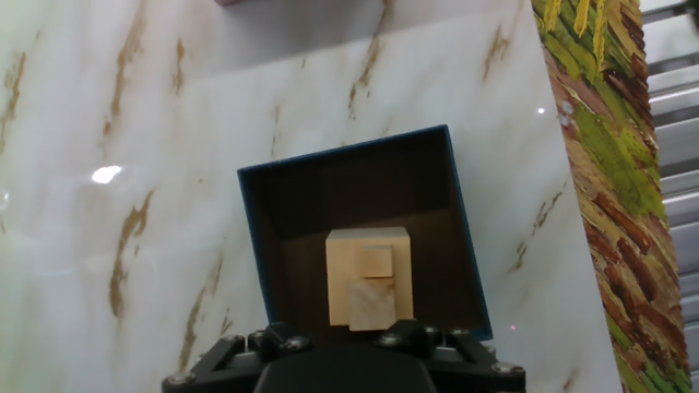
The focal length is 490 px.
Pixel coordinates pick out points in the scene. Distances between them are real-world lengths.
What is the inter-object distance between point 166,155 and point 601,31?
36.0 centimetres

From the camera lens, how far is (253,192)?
36.5cm

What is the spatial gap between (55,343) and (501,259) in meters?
0.38

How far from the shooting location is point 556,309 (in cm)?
39.5

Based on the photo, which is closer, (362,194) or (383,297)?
(383,297)

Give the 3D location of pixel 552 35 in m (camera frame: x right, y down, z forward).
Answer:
(0.156, -0.122, 0.387)

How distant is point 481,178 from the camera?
39.5 cm

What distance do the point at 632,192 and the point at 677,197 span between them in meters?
0.04

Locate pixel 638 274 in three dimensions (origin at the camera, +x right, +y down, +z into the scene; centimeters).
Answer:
(22.5, 6.5, 39.0)

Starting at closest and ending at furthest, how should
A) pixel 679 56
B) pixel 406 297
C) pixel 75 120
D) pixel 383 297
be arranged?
pixel 383 297
pixel 406 297
pixel 679 56
pixel 75 120

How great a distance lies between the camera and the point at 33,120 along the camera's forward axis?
0.41 m

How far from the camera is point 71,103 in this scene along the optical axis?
0.41 metres

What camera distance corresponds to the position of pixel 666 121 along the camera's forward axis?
0.39 meters

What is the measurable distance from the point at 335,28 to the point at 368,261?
193 millimetres

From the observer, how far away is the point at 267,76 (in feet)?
1.32

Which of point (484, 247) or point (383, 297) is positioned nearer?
point (383, 297)

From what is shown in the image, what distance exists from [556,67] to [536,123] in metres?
0.05

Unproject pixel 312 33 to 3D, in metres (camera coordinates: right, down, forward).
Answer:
(-0.032, -0.128, 0.398)

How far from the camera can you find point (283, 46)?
40.0 centimetres

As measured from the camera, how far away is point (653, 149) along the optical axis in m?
0.39

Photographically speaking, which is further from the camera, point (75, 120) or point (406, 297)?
point (75, 120)

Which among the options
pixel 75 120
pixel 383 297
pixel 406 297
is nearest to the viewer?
pixel 383 297

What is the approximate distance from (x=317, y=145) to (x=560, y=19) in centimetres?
21.5
